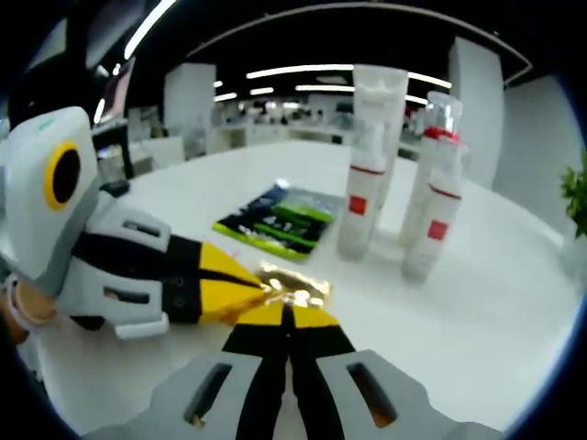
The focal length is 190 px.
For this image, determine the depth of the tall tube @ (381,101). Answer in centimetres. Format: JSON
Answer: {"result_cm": 15}
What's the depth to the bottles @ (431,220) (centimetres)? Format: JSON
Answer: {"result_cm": 12}
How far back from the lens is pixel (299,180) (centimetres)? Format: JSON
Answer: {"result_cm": 39}
